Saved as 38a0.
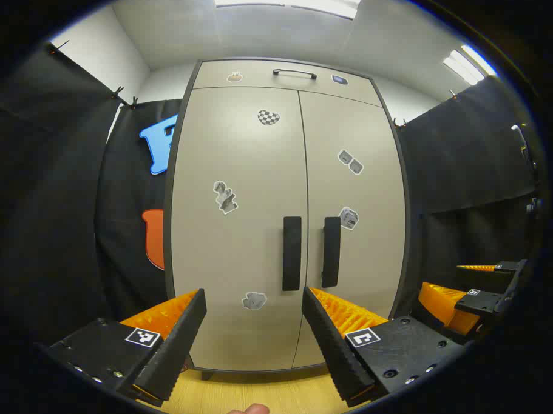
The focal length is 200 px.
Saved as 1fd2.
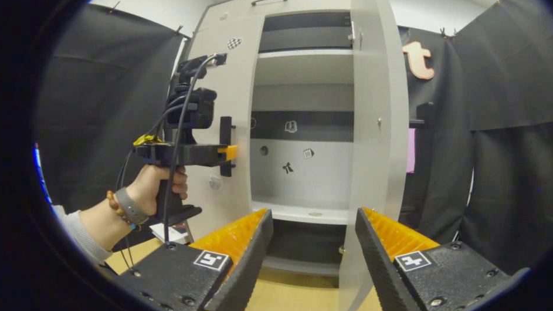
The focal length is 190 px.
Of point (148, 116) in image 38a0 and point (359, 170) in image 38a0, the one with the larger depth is point (148, 116) in image 38a0.
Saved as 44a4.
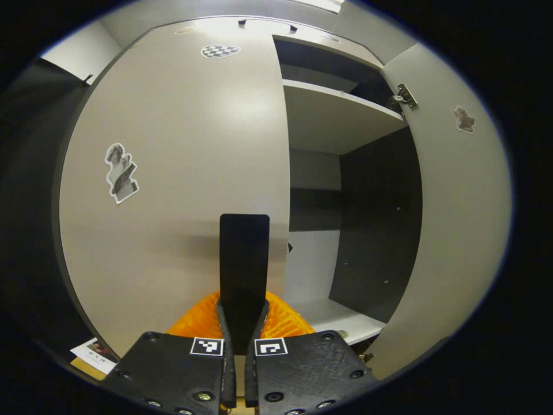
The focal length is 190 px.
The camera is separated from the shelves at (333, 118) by 0.214 metres.
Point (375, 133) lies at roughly 0.248 metres from the camera.
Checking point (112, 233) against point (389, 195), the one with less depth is point (112, 233).
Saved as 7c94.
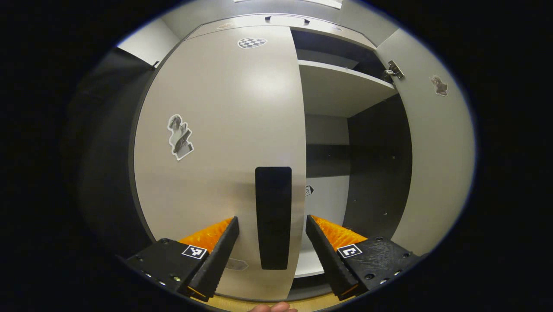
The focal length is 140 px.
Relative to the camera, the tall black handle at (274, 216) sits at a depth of 0.123 metres.
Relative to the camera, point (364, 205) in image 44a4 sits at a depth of 0.316 metres.
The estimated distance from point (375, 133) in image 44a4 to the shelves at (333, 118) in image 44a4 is 0.092 metres.
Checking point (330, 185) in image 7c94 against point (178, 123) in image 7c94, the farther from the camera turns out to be point (330, 185) in image 7c94.
